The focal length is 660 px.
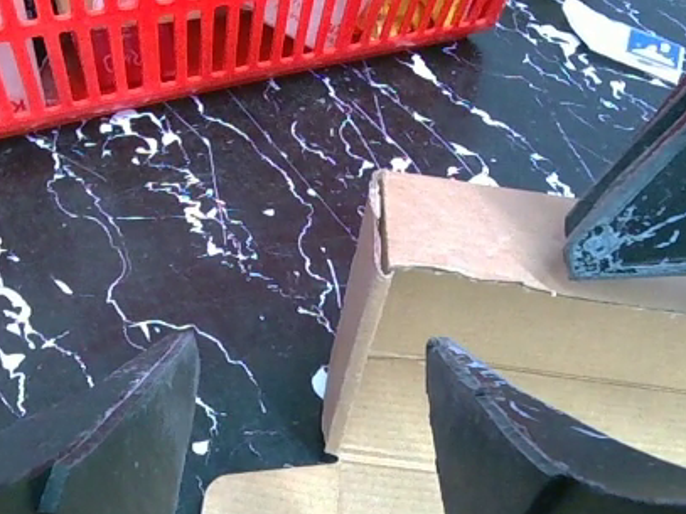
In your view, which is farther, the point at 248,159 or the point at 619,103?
the point at 619,103

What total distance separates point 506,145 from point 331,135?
0.104 m

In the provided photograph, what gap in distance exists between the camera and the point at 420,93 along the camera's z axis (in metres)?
0.411

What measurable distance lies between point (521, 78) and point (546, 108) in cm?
3.2

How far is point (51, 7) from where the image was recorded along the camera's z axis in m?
0.278

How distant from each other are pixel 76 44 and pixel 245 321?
0.515ft

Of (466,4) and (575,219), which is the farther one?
(466,4)

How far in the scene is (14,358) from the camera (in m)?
0.251

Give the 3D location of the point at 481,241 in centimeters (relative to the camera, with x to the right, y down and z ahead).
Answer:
(4.1, -0.4, 19.8)

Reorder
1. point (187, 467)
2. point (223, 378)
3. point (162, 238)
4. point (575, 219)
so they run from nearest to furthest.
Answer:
point (575, 219), point (187, 467), point (223, 378), point (162, 238)

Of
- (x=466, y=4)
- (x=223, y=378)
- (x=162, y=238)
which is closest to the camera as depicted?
(x=223, y=378)

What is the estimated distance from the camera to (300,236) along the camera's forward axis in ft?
1.040

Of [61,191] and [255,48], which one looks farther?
[255,48]

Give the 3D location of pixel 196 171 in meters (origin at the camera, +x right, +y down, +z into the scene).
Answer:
(-0.075, -0.044, 0.336)

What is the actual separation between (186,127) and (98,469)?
295 millimetres

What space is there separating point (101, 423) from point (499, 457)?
5.5 cm

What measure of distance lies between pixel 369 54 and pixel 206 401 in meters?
0.258

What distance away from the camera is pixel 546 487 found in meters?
0.072

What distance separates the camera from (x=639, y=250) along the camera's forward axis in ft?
0.575

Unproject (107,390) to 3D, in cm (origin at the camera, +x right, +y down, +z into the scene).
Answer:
(-3.8, 2.2, 10.5)

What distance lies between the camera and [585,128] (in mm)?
413

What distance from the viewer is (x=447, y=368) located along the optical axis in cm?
12.6

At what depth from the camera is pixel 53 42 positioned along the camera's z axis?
0.954 ft
